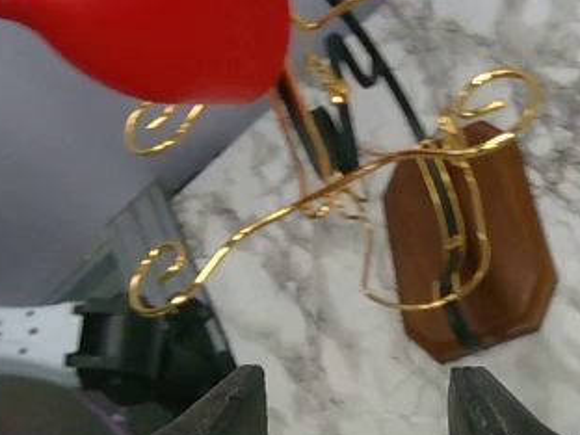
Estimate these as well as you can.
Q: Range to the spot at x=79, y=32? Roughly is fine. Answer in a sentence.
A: It's roughly 31 centimeters from the lens.
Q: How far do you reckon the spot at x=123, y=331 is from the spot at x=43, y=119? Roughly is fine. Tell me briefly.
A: roughly 30 centimeters
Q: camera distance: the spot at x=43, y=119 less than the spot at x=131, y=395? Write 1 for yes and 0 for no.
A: 0
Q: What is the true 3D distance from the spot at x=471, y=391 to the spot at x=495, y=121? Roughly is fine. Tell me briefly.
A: Around 58 centimeters, point to point.
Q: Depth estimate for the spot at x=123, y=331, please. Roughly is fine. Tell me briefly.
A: 65 centimeters or so.
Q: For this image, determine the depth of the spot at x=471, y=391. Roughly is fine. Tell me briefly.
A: 12 centimeters.
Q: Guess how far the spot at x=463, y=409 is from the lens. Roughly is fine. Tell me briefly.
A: 12 centimeters from the camera.
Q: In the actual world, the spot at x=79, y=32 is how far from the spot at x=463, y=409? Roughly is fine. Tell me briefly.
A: Somewhere around 25 centimeters.
